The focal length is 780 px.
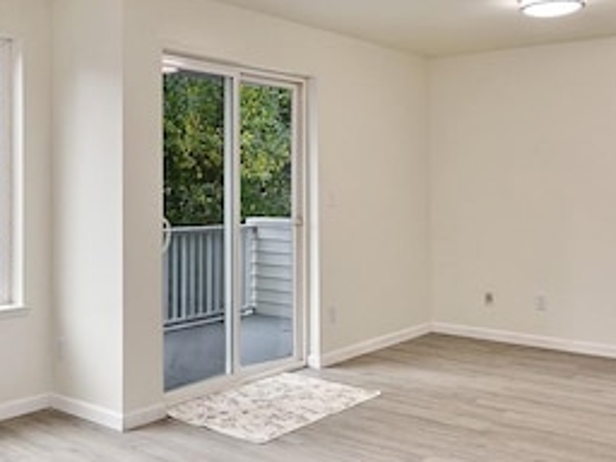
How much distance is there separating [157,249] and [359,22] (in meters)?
2.26

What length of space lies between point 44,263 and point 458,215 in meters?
3.87

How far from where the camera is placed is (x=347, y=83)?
596 cm

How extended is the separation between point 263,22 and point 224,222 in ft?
4.35

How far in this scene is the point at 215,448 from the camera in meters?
3.89

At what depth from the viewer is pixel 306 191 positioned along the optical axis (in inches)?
224

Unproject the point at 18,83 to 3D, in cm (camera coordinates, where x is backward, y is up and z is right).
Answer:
(-425, 84, -165)

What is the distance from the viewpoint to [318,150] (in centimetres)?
567

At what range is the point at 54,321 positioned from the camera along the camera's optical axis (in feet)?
14.5

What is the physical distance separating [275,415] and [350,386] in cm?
85

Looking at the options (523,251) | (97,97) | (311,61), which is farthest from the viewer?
(523,251)

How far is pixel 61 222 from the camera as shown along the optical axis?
4.37 metres

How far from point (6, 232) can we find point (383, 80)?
3.39 m

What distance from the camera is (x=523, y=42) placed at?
6.37 m

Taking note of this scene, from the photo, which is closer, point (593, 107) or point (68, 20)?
point (68, 20)

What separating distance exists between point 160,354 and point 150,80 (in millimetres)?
1545

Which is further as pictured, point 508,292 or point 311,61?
point 508,292

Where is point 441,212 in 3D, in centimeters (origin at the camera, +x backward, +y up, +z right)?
(-712, 16, 115)

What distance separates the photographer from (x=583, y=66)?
6350 mm

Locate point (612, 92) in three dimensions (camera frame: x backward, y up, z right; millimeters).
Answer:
(-6217, 1041, 2250)

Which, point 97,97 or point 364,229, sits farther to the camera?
point 364,229

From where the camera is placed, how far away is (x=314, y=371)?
5.56m

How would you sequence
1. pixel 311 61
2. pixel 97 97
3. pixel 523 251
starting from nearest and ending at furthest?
pixel 97 97 < pixel 311 61 < pixel 523 251
